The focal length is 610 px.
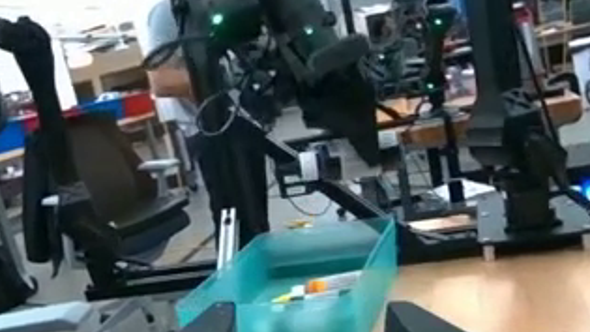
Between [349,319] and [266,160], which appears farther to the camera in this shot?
[266,160]

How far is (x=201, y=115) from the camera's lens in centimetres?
79.7

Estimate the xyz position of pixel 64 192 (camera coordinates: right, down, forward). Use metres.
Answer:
(-0.335, 0.038, 0.866)

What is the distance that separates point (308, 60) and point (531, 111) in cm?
28.9

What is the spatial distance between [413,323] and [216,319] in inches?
1.20

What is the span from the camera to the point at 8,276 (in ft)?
12.517

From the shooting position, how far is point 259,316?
21.88 inches

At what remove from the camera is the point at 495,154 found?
2.369ft

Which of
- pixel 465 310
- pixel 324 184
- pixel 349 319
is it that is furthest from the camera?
pixel 324 184

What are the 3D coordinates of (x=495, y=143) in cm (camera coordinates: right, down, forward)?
(22.6, -2.4, 70.9)

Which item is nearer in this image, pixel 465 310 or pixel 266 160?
pixel 465 310

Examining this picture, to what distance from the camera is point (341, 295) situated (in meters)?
0.538

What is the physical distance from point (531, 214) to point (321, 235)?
254 mm

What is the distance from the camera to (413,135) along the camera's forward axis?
197.7 centimetres

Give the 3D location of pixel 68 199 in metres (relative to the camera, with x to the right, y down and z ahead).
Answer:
(-0.330, 0.049, 0.867)

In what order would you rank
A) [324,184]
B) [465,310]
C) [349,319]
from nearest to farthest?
1. [349,319]
2. [465,310]
3. [324,184]

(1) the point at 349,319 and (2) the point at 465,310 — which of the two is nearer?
(1) the point at 349,319

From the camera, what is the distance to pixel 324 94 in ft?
1.853

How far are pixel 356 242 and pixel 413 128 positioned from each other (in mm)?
1262

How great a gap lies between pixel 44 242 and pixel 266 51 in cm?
272.5

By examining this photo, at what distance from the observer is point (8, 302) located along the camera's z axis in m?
3.809

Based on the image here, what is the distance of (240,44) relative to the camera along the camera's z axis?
1.952 ft

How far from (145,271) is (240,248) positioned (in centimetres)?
20.3
